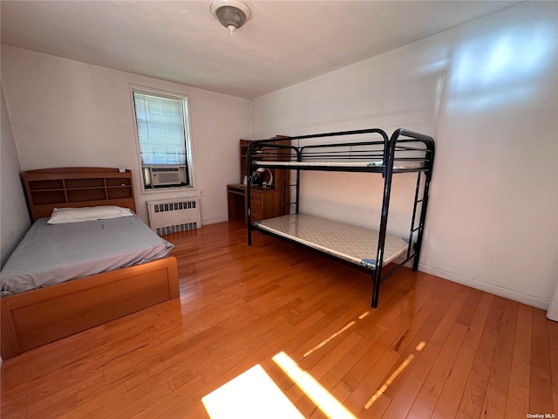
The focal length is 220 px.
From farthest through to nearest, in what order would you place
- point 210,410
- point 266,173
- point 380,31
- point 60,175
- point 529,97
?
1. point 266,173
2. point 60,175
3. point 380,31
4. point 529,97
5. point 210,410

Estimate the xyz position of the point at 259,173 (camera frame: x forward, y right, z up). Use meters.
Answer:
(4.20, -0.37, 0.68)

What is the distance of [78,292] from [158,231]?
2210mm

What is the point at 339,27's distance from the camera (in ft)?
6.81

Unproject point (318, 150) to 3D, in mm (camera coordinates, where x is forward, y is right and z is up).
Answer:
(3406, 606, 899)

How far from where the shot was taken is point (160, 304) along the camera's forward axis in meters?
1.97

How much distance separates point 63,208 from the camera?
2.88m

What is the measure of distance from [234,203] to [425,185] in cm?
337

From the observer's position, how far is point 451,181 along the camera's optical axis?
7.44 feet

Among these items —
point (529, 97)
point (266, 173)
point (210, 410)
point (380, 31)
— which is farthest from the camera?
point (266, 173)

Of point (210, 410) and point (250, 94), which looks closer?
point (210, 410)

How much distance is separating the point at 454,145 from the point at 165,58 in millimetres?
3406

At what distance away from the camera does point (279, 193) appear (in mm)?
3762

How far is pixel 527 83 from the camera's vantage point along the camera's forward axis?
181cm

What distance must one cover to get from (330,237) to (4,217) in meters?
3.05

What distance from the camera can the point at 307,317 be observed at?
1.80 meters

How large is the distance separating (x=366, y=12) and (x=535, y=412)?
2.83 meters

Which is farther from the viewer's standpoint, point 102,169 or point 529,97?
point 102,169

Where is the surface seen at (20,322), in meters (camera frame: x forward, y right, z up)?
(1.43, -1.65, -0.72)

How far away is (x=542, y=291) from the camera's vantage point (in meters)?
1.89

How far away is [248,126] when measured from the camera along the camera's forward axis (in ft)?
15.3

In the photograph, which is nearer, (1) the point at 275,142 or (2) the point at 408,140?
(2) the point at 408,140

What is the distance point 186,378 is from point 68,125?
345 cm
